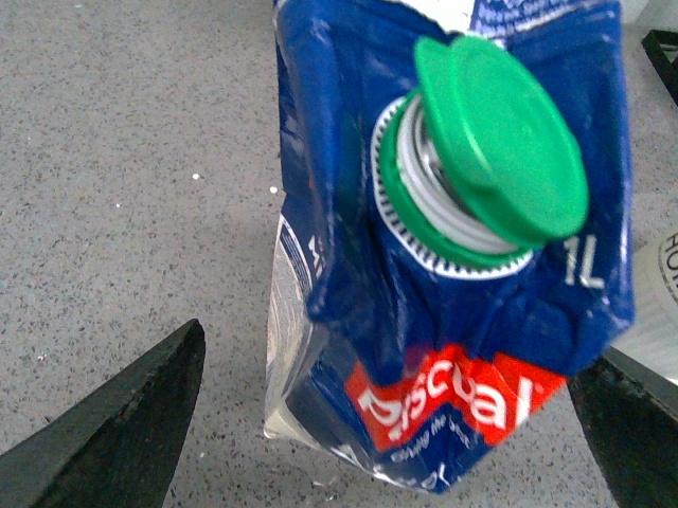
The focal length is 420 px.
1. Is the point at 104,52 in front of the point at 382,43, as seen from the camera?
No
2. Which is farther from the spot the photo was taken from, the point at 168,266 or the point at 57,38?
The point at 57,38
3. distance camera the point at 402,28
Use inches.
About 2.5 inches
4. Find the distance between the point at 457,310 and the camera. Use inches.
About 2.6 inches
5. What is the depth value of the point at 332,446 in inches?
About 4.1 inches
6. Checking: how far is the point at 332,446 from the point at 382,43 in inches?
About 3.5 inches
